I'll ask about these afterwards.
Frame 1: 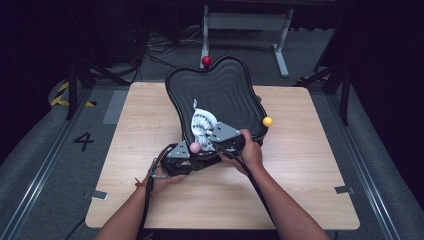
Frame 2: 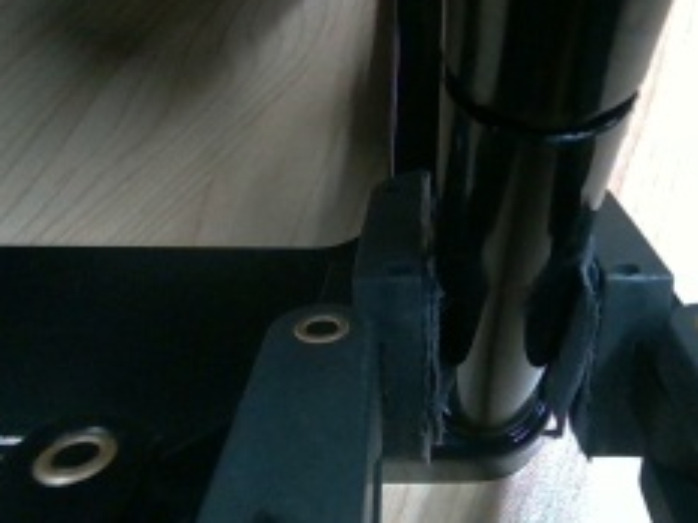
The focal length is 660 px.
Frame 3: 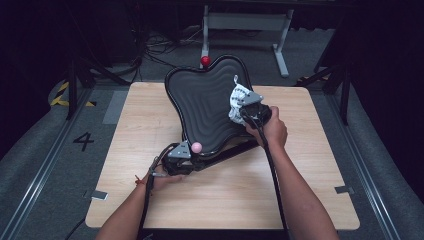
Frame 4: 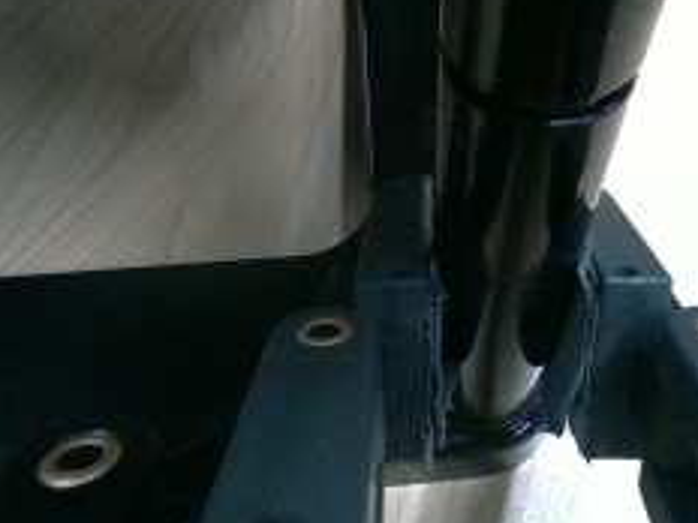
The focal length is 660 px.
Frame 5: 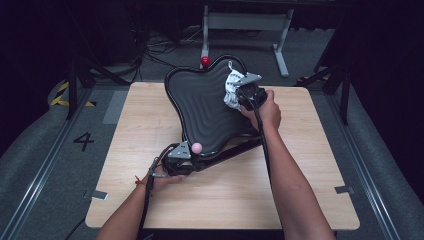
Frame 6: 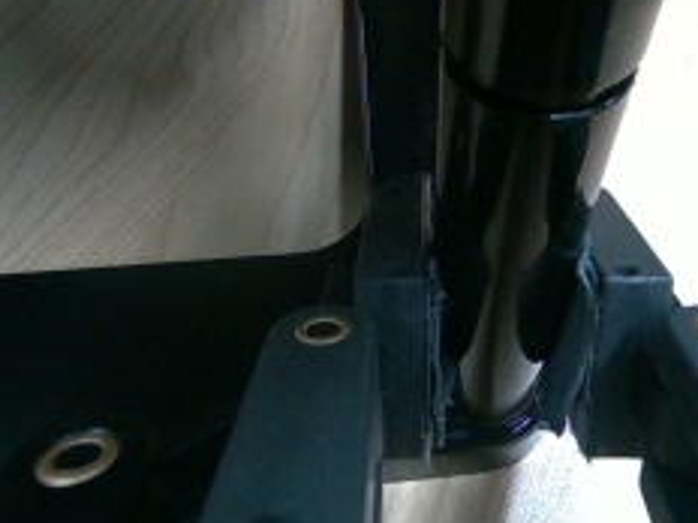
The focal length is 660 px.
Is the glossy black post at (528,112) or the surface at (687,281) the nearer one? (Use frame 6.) That's the glossy black post at (528,112).
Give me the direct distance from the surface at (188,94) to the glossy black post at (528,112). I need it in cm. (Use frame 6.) approx 12.1 centimeters
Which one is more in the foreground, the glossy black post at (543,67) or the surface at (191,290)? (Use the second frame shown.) The glossy black post at (543,67) is closest.
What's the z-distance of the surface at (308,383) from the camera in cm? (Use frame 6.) Somewhere near 6.8 centimeters.
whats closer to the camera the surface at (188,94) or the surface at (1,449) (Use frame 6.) I'd say the surface at (1,449).
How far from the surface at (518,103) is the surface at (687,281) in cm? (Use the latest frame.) Approximately 8.6 centimeters.
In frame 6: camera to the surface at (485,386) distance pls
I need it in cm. It's 9.0 centimeters away.
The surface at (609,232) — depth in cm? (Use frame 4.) It's roughly 8.5 centimeters from the lens.
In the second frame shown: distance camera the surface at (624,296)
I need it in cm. 7.6 centimeters, roughly.
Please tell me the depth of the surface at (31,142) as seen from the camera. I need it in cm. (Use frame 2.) I'd estimate 16.1 centimeters.
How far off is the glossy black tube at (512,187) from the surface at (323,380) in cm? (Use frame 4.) That's roughly 2.8 centimeters.
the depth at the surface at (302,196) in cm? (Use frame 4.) Looks like 14.5 centimeters.
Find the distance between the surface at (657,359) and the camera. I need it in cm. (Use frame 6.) Approximately 7.5 centimeters.
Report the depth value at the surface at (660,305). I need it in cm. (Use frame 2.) I'd say 7.6 centimeters.
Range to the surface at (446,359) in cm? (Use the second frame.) I'd say 9.0 centimeters.
